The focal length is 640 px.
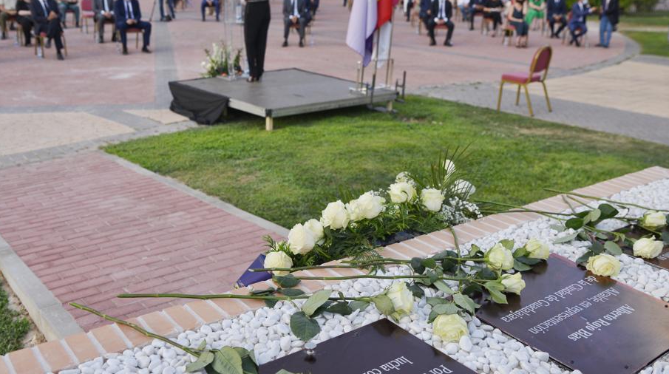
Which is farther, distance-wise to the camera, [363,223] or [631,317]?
[363,223]

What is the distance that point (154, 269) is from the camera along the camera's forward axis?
4.53 meters

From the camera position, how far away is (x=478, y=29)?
78.3ft

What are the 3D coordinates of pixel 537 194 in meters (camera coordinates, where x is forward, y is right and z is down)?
(6.08, 1.94, 0.07)

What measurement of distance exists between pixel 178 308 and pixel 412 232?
1.70m

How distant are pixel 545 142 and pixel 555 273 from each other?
470 cm

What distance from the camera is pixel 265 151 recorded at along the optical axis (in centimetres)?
744

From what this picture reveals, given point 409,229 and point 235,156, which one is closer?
point 409,229

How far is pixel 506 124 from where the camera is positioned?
9095 millimetres

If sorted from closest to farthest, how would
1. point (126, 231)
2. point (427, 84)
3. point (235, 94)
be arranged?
1. point (126, 231)
2. point (235, 94)
3. point (427, 84)

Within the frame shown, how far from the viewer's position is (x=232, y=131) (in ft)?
27.7

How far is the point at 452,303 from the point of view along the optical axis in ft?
10.6

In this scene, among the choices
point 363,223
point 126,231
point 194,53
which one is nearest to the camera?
point 363,223

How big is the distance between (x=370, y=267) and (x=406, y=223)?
65 cm

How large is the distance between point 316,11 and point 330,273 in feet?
73.6

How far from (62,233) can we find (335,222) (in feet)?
8.57

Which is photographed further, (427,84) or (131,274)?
(427,84)

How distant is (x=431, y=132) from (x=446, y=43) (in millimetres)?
11034

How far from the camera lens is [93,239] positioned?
5052 mm

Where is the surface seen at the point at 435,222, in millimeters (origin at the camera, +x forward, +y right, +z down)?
(4431, 699, 248)

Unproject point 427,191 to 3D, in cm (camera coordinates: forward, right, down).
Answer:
(420, 61, 3)

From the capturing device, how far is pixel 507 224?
4626mm

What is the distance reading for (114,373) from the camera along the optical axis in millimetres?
2756
